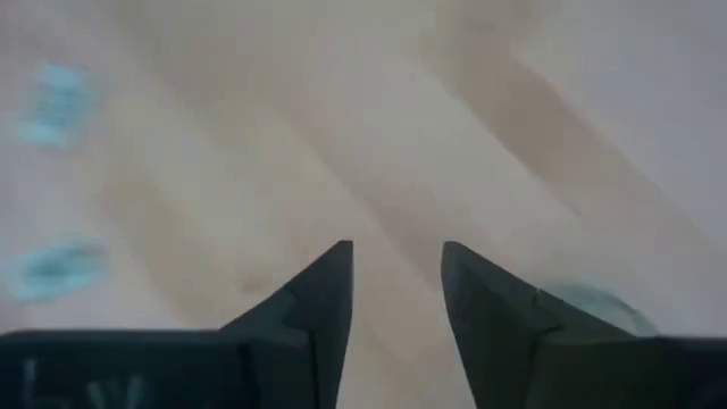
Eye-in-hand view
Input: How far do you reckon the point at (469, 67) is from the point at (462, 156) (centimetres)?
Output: The distance is about 5.9 cm.
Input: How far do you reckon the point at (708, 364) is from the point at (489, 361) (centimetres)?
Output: The distance is about 4.6 cm.
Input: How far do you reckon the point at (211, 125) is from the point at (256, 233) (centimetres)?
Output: The distance is about 8.0 cm.
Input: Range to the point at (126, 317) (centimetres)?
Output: Approximately 23.9 cm.
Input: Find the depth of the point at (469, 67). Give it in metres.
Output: The point at (469, 67) sits about 0.239 m away.
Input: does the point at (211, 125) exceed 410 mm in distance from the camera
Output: No
